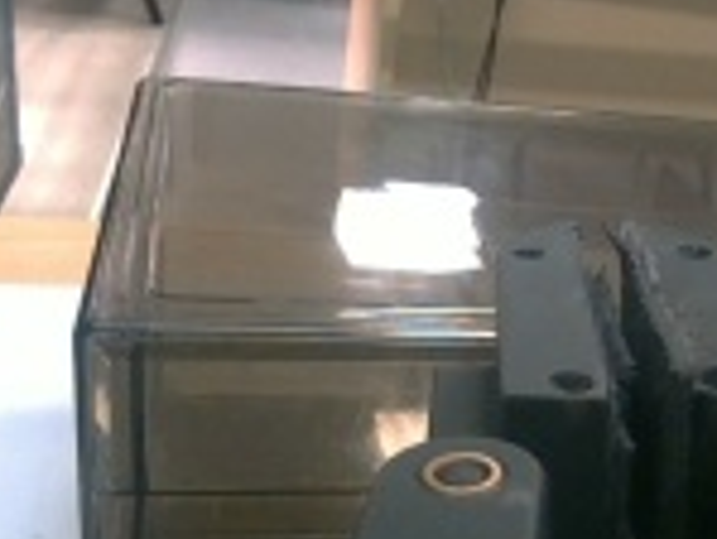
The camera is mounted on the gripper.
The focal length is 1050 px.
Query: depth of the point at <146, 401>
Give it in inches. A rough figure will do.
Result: That's 7 inches.
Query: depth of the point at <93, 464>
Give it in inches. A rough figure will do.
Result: That's 7 inches.
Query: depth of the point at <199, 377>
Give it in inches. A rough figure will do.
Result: That's 7 inches.
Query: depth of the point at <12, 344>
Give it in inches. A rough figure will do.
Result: That's 14 inches.
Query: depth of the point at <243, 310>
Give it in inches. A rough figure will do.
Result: That's 7 inches.
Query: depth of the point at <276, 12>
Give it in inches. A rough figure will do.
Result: That's 124 inches.
